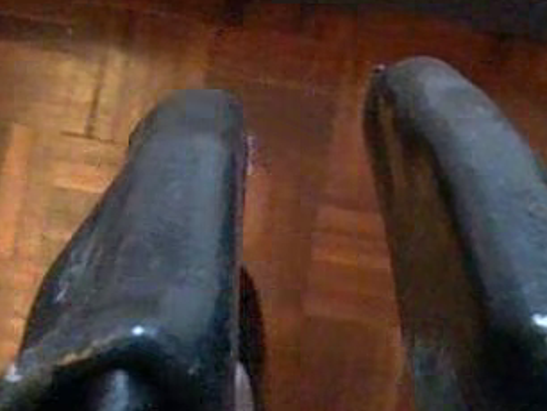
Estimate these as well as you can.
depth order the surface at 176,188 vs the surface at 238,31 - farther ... the surface at 238,31
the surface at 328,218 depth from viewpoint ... 685 millimeters
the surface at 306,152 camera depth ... 685 millimeters
